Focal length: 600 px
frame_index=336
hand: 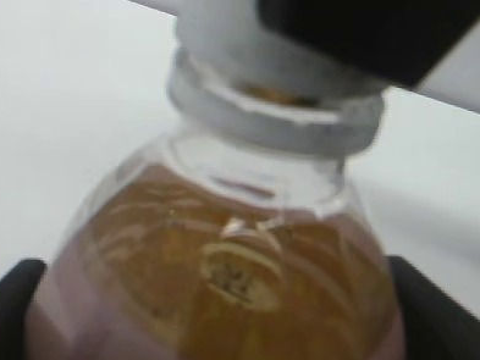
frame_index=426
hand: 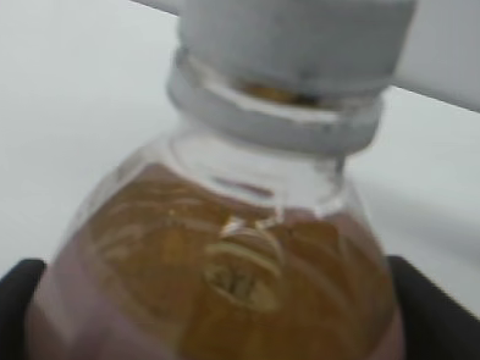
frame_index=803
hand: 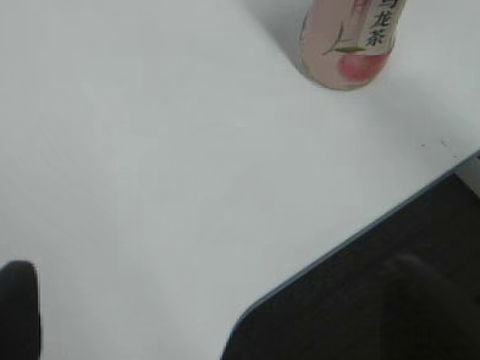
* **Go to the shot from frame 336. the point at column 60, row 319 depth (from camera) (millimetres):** 83
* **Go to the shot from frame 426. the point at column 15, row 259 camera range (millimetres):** 305
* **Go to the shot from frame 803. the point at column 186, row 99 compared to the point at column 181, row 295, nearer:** point at column 181, row 295
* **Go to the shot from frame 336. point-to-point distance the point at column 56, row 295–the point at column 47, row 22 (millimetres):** 556
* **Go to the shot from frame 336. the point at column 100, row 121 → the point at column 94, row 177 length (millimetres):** 75
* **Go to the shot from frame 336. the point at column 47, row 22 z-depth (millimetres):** 585
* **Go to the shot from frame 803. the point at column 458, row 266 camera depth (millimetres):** 1212
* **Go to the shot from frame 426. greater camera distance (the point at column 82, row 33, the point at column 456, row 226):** point at column 82, row 33
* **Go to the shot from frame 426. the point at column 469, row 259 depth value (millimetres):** 401
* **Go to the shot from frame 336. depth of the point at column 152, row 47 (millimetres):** 587
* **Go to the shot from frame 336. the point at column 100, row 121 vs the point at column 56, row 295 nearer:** point at column 56, row 295
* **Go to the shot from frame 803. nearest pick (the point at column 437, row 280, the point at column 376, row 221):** point at column 437, row 280
